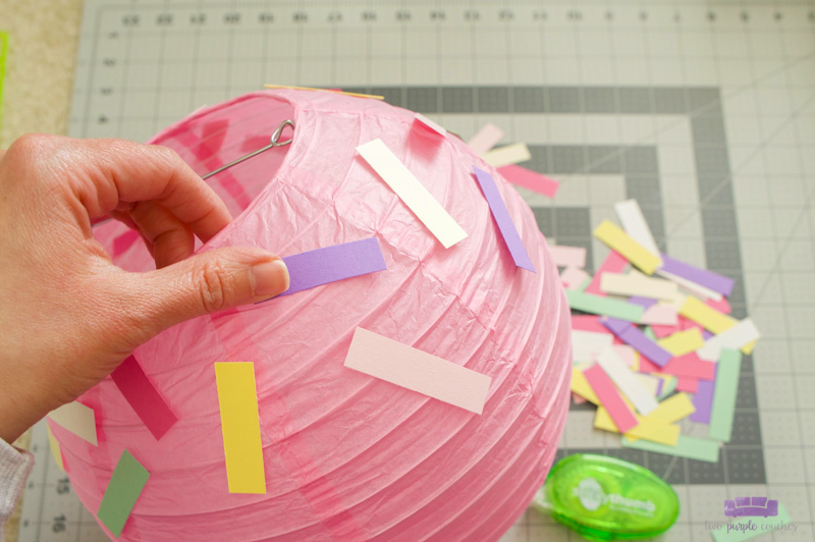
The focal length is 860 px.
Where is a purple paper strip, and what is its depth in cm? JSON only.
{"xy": [333, 264], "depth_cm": 32.4}
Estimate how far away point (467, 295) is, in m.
0.34
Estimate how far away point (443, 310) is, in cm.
33.2
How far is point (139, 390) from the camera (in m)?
0.33
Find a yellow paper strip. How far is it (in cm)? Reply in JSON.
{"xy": [240, 427], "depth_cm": 31.9}
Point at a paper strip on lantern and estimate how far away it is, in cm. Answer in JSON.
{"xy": [417, 371], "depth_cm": 32.6}
